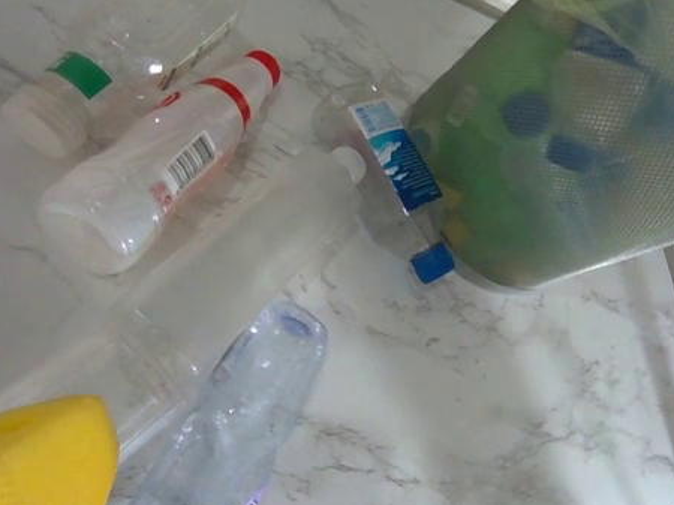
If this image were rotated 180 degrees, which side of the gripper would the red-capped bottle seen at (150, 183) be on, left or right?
right
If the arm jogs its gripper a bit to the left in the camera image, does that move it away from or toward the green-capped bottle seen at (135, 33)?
toward
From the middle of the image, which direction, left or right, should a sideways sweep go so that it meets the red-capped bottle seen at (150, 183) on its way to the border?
left
